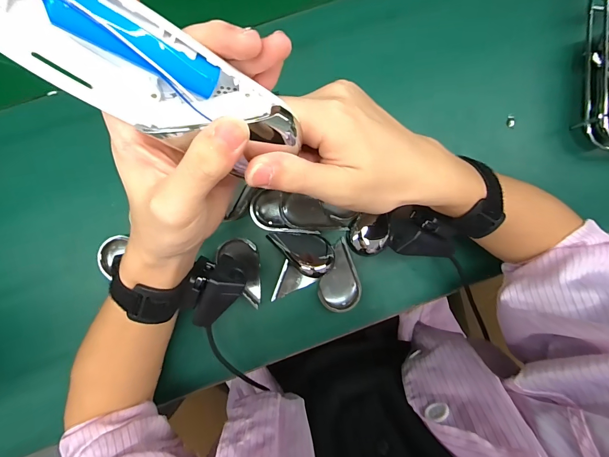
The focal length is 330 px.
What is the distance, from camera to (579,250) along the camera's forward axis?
0.951 ft

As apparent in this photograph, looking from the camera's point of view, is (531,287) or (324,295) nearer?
(531,287)

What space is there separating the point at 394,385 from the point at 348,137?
242mm

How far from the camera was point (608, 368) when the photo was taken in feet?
0.677

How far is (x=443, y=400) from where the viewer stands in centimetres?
27.4

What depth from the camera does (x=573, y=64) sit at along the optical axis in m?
0.426

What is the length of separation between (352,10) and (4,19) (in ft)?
1.200

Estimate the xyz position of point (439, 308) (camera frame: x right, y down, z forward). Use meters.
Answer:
(0.228, 0.134, 0.552)

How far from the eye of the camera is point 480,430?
0.232m

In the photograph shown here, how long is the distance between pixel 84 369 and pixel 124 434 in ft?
0.213

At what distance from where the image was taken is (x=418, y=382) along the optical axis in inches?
12.13

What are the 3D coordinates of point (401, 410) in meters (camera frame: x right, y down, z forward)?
(0.080, 0.150, 0.271)

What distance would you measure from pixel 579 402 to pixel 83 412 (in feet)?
1.327

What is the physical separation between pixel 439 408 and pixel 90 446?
0.936 feet

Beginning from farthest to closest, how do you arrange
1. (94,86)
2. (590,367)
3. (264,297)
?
(264,297) → (590,367) → (94,86)

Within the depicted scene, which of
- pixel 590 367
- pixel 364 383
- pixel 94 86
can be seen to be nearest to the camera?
pixel 94 86

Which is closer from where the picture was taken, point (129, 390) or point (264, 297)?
point (129, 390)

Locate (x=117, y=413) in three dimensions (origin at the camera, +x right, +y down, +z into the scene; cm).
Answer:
(-16.8, 16.6, 29.5)

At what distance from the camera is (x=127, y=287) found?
0.789 feet

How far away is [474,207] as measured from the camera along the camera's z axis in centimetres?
25.5

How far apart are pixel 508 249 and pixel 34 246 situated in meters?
0.571

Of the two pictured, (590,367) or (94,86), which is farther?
(590,367)

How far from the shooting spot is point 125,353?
272 mm
